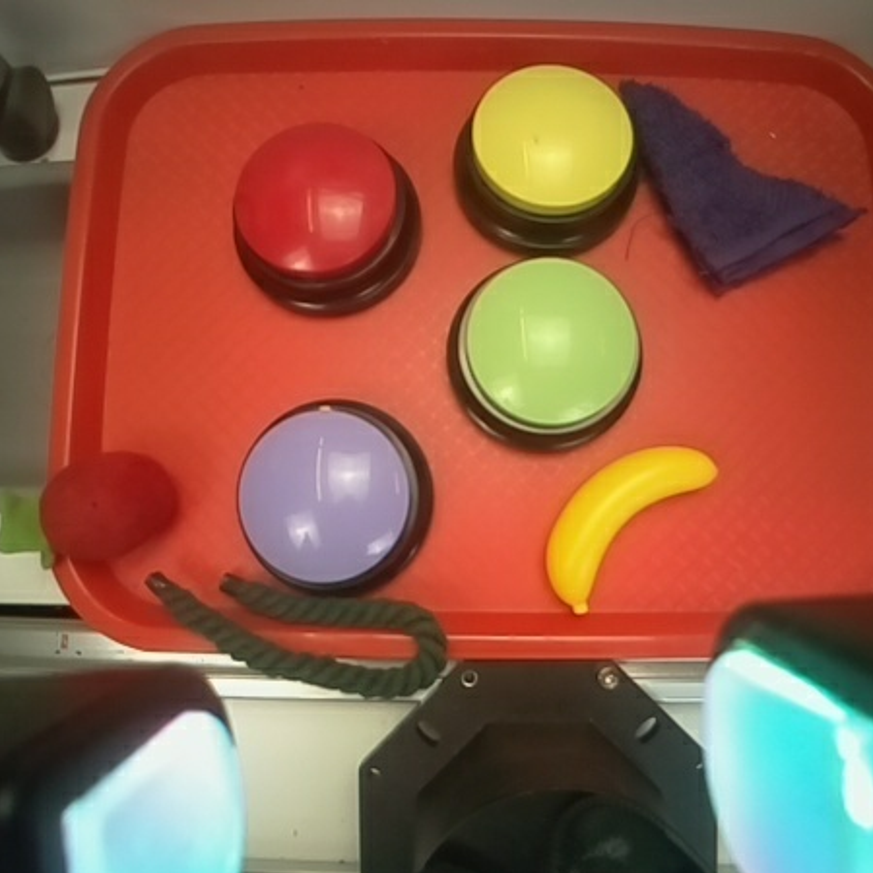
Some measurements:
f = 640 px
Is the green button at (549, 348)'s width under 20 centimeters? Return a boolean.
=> true
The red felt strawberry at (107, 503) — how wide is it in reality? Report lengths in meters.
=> Looks like 0.04 meters.
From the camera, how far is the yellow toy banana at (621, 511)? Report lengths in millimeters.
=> About 271 millimeters.
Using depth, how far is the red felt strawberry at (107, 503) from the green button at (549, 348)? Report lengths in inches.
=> My estimate is 8 inches.
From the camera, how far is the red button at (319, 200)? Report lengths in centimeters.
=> It's 27 centimeters away.
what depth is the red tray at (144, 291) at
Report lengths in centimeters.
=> I'd estimate 30 centimeters.
